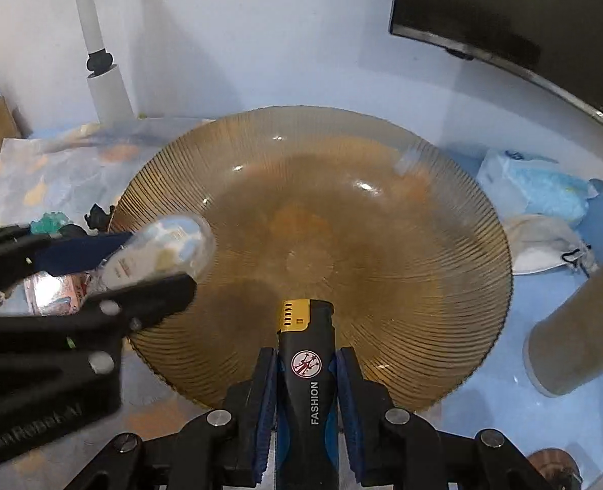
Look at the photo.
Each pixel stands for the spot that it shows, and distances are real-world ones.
Query: need distance pixel (324, 88) to pixel (139, 374)
Result: 365 millimetres
Query: What's the depth to pixel (67, 323)?
Result: 75 millimetres
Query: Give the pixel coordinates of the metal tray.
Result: can't see any metal tray
Query: Does pixel (550, 135) appear deeper in the image than the lighter? Answer yes or no.
Result: yes
